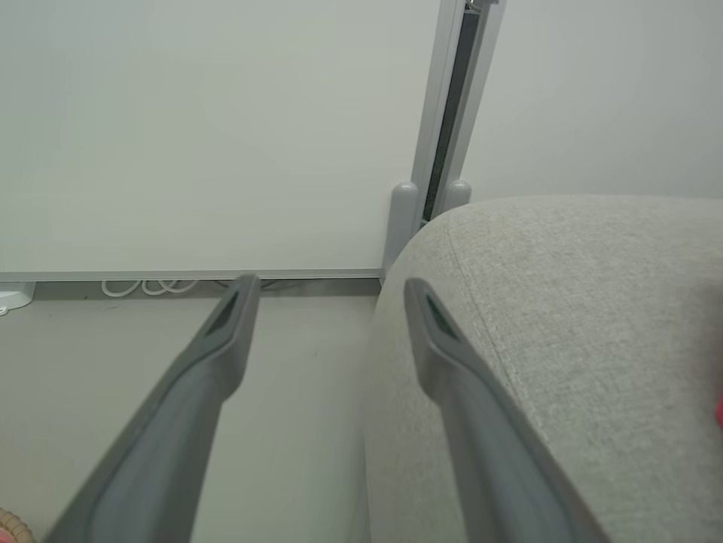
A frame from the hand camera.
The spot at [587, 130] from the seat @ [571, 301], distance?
464 millimeters
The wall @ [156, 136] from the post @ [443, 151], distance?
391 millimeters
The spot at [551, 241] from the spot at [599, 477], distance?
140 millimeters
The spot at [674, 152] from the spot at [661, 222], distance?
455 millimeters
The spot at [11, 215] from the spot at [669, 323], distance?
733 millimeters
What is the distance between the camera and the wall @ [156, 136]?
456 millimeters
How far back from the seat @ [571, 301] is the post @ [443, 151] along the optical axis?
348 millimeters
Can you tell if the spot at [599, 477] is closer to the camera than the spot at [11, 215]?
yes
